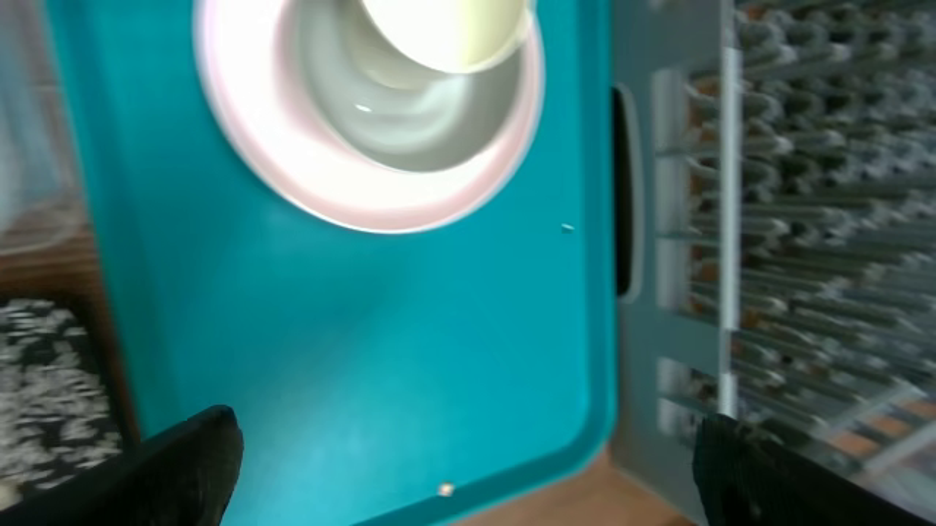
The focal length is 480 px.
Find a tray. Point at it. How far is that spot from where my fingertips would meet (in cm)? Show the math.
Where the fingertips would meet: pixel (464, 431), depth ≈ 9.5 cm
Tray: pixel (404, 352), depth ≈ 30.6 cm
Forward = object depth - fingertip depth = 30.6 - 9.5 = 21.1 cm
Right of the fingertips ≈ -4.1 cm
Down from the fingertips ≈ 2.4 cm
Distance = √(forward² + right² + down²) = √(21.1² + (-4.1)² + 2.4²) = 21.6 cm
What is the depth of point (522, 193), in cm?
32.3
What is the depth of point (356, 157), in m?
0.269
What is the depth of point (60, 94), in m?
0.207
